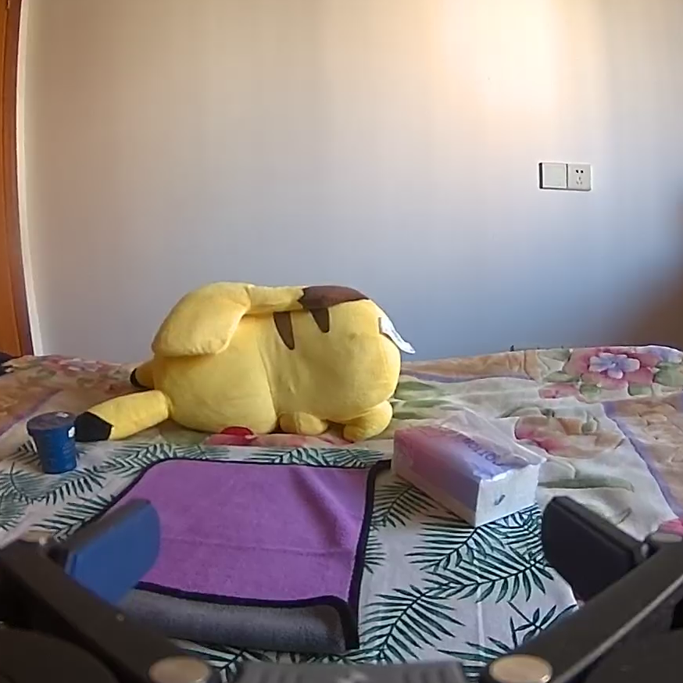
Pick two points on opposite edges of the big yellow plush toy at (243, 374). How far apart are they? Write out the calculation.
Actual size ≈ 21.1 cm
Endpoints: (243, 283), (243, 426)
Apparent size = 426 − 283 = 143 px
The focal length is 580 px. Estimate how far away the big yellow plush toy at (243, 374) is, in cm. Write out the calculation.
Distance = focal length × actual size ÷ apparent size = 580 × 21.1 ÷ 143 = 85.6 cm
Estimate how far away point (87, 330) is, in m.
1.944
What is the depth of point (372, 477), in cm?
64.3
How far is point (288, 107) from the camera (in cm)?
167.8
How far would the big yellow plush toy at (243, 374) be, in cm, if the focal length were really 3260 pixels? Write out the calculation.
Distance = focal length × actual size ÷ apparent size = 3260 × 21.1 ÷ 143 = 481.0 cm
